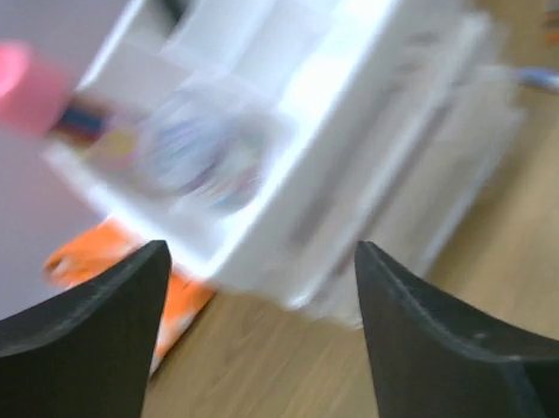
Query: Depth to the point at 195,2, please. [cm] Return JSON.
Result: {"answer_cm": 30.3}
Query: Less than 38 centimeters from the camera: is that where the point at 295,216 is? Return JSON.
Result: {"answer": true}
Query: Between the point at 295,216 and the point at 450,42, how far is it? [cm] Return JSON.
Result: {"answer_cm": 14.8}
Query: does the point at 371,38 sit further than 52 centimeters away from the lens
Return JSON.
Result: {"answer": false}
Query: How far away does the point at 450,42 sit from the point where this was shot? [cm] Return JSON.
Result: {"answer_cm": 28.6}
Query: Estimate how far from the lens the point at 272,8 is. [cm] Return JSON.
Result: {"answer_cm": 26.1}
